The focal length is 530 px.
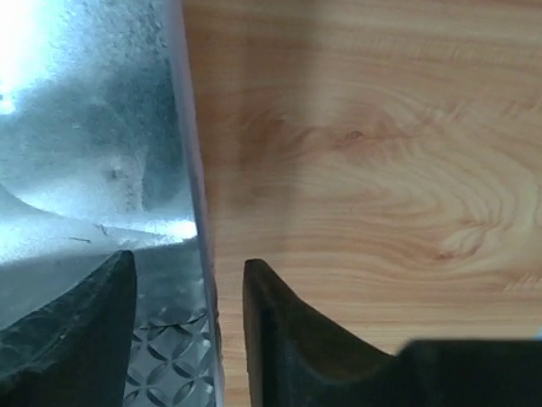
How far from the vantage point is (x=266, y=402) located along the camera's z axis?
95 millimetres

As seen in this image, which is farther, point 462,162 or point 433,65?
point 462,162

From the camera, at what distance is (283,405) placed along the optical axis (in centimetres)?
7.7

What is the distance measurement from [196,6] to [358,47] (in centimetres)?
4.3

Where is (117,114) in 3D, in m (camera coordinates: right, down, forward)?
(-0.041, -0.023, 0.135)

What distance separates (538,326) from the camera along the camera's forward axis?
0.225m

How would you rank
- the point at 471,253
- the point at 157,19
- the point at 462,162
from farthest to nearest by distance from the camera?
1. the point at 471,253
2. the point at 462,162
3. the point at 157,19

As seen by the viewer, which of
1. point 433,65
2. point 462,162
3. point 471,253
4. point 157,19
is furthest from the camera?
point 471,253

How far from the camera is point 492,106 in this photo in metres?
0.157

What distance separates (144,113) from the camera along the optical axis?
5.38 inches

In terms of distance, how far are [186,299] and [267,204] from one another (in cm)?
4.3

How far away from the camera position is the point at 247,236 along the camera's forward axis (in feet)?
0.568

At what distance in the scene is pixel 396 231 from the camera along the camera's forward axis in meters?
0.181

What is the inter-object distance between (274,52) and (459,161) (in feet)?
0.226

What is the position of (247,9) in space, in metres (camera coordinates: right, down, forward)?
(-0.006, -0.047, 0.128)

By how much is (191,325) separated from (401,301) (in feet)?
0.263

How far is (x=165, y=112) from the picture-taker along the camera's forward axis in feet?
0.452

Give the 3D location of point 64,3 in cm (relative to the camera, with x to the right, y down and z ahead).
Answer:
(-4.7, -4.6, 11.6)

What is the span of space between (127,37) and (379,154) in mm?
80

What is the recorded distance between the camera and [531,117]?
0.162m

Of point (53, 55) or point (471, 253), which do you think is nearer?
point (53, 55)

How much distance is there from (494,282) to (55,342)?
0.556 feet

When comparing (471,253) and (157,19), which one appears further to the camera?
(471,253)
